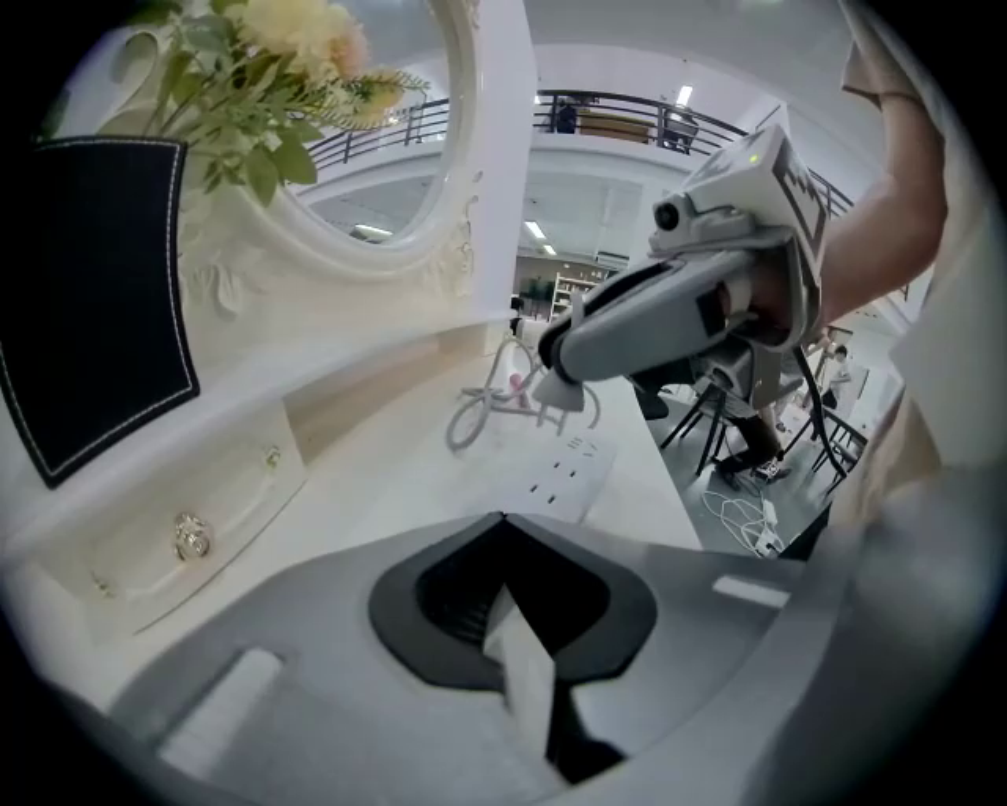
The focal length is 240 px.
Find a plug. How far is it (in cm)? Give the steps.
Position in the image: (562, 394)
Edge pixels: (538, 383), (582, 405)
Span in pixels = sqrt((582 - 538)^2 + (405 - 383)^2) = 49 px
Physical span: about 2.5 cm
Depth = focal length * physical span / span in pixels = 240 * 2.5 / 49 = 12.2 cm
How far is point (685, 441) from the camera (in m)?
2.205
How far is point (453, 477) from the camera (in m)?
0.182
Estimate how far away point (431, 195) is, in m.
0.385
